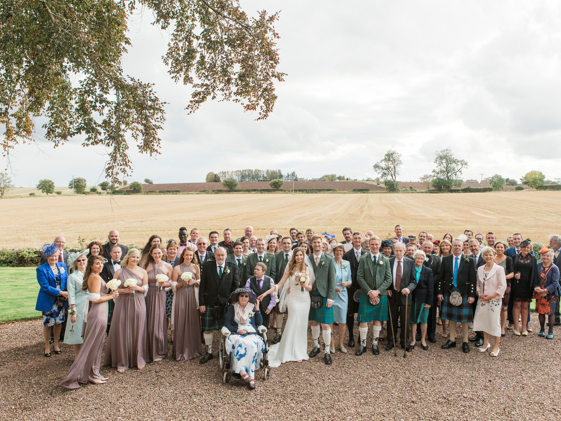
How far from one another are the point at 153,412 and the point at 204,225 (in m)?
26.1

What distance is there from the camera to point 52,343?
7.53 meters

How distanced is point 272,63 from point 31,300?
997cm

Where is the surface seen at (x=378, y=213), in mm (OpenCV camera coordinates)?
(11602, 349, 38975)

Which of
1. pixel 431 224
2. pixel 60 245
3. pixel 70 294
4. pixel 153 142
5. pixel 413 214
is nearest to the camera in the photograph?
pixel 70 294

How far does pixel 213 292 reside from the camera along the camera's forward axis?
6538mm

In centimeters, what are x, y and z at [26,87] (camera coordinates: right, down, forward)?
(-611, -296, 834)

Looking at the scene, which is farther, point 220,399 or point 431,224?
point 431,224

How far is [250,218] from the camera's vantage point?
34.7 m

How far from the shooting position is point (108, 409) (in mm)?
4818

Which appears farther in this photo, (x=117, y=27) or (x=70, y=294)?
(x=117, y=27)

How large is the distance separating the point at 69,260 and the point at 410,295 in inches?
298

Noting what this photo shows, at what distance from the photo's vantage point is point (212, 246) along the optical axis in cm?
881

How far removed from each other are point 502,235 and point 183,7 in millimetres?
23500

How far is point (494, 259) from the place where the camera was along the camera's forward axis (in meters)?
7.09

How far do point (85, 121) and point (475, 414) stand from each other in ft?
29.8

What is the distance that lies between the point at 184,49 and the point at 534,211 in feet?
137

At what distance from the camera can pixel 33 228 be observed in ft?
94.7

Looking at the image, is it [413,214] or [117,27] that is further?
[413,214]

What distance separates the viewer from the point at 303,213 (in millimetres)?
39575

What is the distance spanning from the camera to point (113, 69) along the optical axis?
794 cm

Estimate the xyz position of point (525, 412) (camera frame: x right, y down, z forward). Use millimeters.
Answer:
(3433, 2828, 4556)

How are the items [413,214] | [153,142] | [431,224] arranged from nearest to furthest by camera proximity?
[153,142], [431,224], [413,214]
